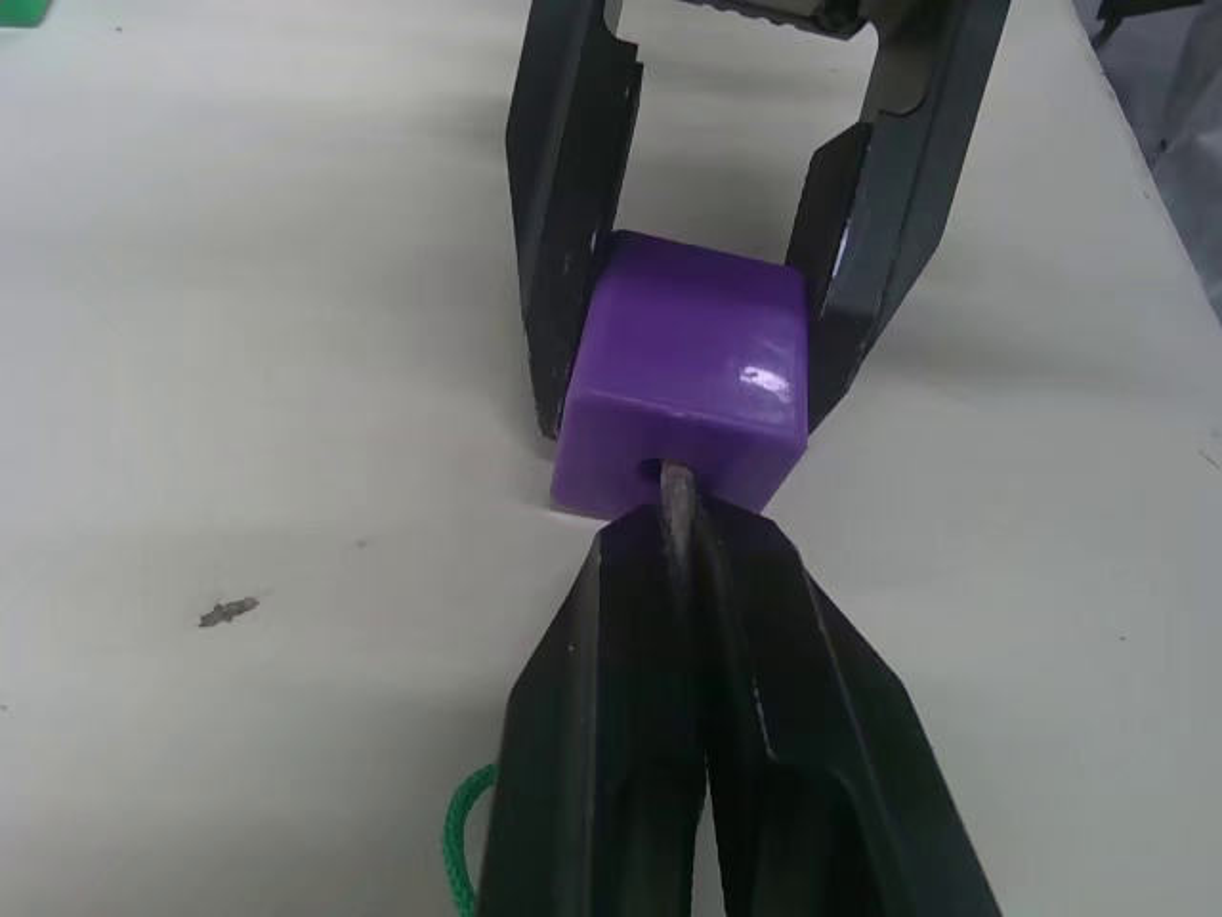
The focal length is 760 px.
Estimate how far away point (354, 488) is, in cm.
11.6
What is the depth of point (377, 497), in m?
0.115
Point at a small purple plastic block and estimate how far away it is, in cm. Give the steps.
Location: (690, 373)
Edges: (575, 365), (806, 416)
Span in pixels = sqrt((806 - 575)^2 + (416 - 365)^2) = 237 px
Physical span: about 2.9 cm
Depth = focal length * physical span / span in pixels = 760 * 2.9 / 237 = 9.3 cm
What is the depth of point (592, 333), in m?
0.096
